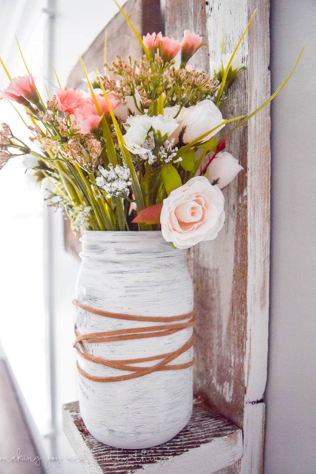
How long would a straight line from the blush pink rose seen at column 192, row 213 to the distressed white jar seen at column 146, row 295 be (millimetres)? 78 millimetres.
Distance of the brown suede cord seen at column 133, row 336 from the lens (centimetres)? 31.6 centimetres.
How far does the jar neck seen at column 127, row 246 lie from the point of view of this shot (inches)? 12.7 inches.
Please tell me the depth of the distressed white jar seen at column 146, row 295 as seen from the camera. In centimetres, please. 31.9 centimetres.
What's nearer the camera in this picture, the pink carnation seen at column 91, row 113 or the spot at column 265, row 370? The pink carnation seen at column 91, row 113.
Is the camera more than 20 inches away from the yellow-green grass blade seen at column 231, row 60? No.
